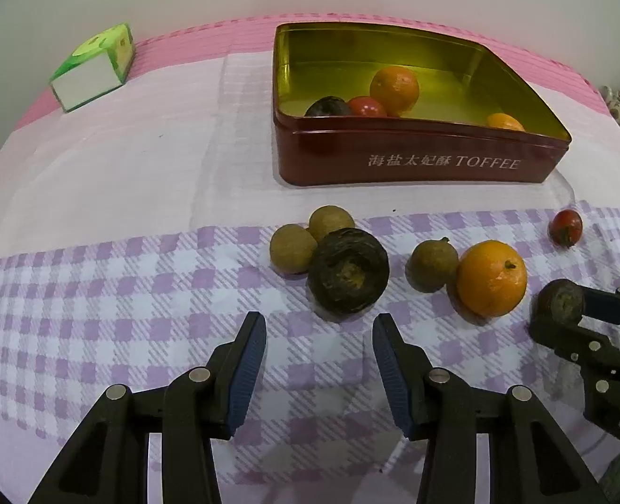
depth reading for pixel (x=411, y=321)	5.5 inches
pixel (x=405, y=313) range from camera	5.6 inches
distance pixel (x=411, y=321) to the dark-red toffee tin at (x=410, y=161)	3.8 inches
the larger dark fruit at (x=347, y=272) to pixel (x=121, y=100) dist	12.5 inches
camera-to-larger dark fruit at (x=347, y=272) distance	4.9 inches
nearest pick (pixel (x=121, y=100), pixel (x=146, y=203))	Pixel (x=146, y=203)
pixel (x=96, y=79) farther than pixel (x=490, y=172) by	2.4 inches
